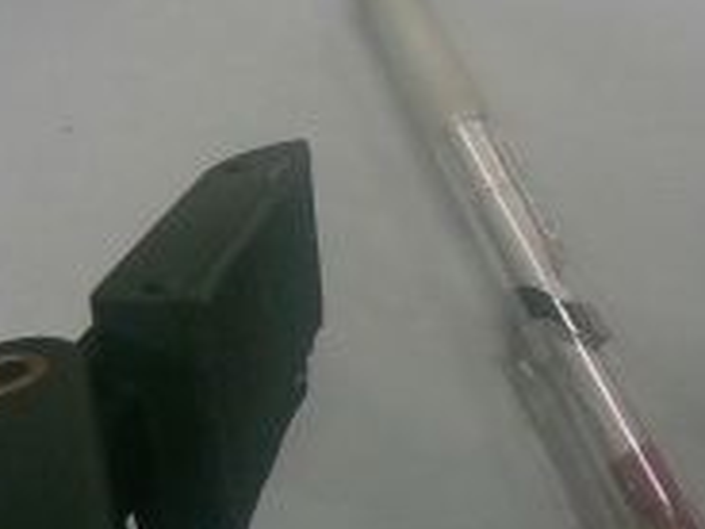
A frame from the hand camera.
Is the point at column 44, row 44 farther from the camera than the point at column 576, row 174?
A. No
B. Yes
B
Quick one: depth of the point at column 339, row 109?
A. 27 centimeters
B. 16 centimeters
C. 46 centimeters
B
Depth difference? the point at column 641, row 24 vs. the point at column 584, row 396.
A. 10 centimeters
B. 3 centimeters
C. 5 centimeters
B
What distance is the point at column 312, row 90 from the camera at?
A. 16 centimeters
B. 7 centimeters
A
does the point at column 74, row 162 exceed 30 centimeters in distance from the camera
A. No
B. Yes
A
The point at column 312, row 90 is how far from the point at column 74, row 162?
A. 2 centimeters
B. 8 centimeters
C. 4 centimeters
C
